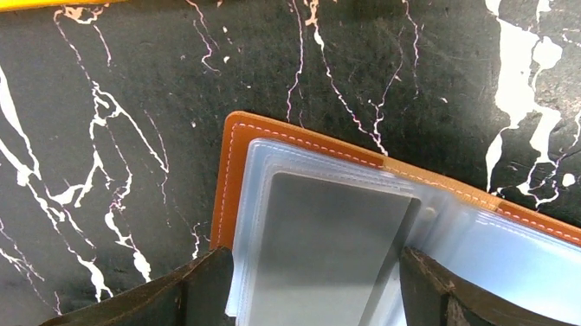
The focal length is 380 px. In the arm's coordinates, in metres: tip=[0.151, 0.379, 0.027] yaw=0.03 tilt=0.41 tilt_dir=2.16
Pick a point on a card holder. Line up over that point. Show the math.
Card holder: at (326, 205)
Going straight down, the gripper lands at: (314, 254)
Offset right in the image ≈ 0.005 m
Offset up in the image ≈ 0.022 m
Image right, in the arm's axes = (cos(yaw), sin(yaw)) = (cos(0.03), sin(0.03)) = (1.000, 0.030)
Image up, in the arm's axes = (-sin(yaw), cos(yaw)) = (-0.030, 1.000)
Move = offset right * image right + offset up * image up = 0.005 * (1.000, 0.030) + 0.022 * (-0.030, 1.000) = (0.004, 0.022) m
New position = tip + move = (0.151, 0.379) + (0.004, 0.022) = (0.155, 0.401) m
Length of the move = sqrt(0.004^2 + 0.022^2) = 0.022 m
Already lined up (within 0.02 m)? 0.022 >= 0.02, so no
